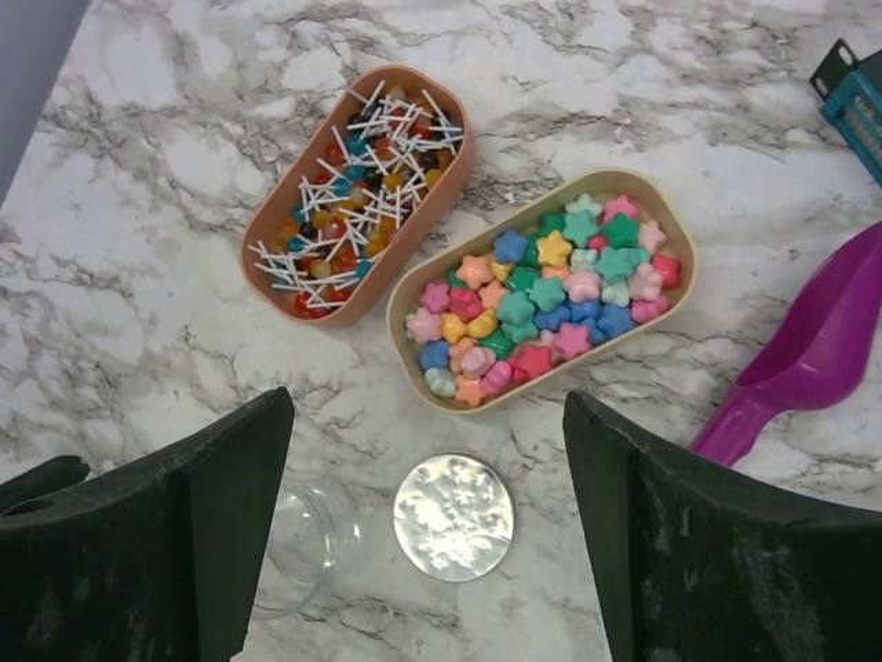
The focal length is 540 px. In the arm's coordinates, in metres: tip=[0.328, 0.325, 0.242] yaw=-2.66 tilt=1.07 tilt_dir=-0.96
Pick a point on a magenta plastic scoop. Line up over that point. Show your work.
Magenta plastic scoop: at (813, 362)
Spot straight below the gripper: (521, 423)
Offset right in the picture ≈ 0.159 m
Offset up in the picture ≈ 0.026 m
Picture right, in the arm's axes = (cos(yaw), sin(yaw)) = (cos(-2.66), sin(-2.66)) = (-0.886, -0.463)
Picture up, in the arm's axes = (-sin(yaw), cos(yaw)) = (0.463, -0.886)
Move = offset right × picture right + offset up × picture up = 0.159 × (-0.886, -0.463) + 0.026 × (0.463, -0.886) = (-0.129, -0.097) m
Goal = tip + move = (0.328, 0.325) + (-0.129, -0.097) = (0.199, 0.228) m
Distance to move = √((-0.129)² + (-0.097)²) = 0.161 m
Lined up already (within 0.02 m)? 0.161 ≥ 0.02, so no
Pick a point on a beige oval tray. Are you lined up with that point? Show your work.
Beige oval tray: at (601, 185)
Spot straight below the gripper: (521, 423)
Offset right in the picture ≈ 0.062 m
Offset up in the picture ≈ 0.148 m
Picture right, in the arm's axes = (cos(yaw), sin(yaw)) = (cos(-2.66), sin(-2.66)) = (-0.886, -0.463)
Picture up, in the arm's axes = (-sin(yaw), cos(yaw)) = (0.463, -0.886)
Move = offset right × picture right + offset up × picture up = 0.062 × (-0.886, -0.463) + 0.148 × (0.463, -0.886) = (0.014, -0.160) m
Goal = tip + move = (0.328, 0.325) + (0.014, -0.160) = (0.342, 0.165) m
Distance to move = √(0.014² + (-0.160)²) = 0.161 m
Lined up (within 0.02 m)? 0.161 ≥ 0.02, so no
